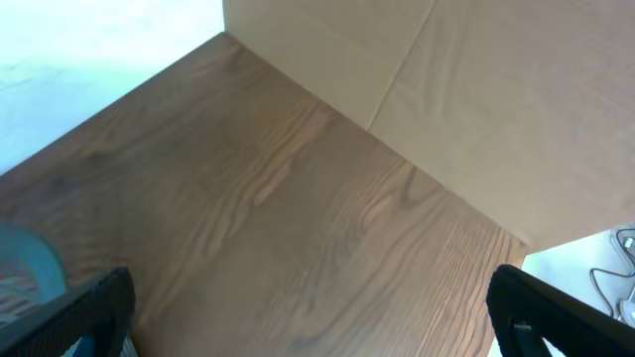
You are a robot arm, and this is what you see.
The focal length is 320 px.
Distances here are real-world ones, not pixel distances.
How far are the spot at pixel (476, 197) and the spot at pixel (290, 78) from each other?
=> 18.2 inches.
distance camera the spot at pixel (326, 77)
=> 25.6 inches.
Based on this photo, what's the distance between the spot at pixel (326, 77) and the spot at pixel (354, 239)?
=> 12.8 inches.
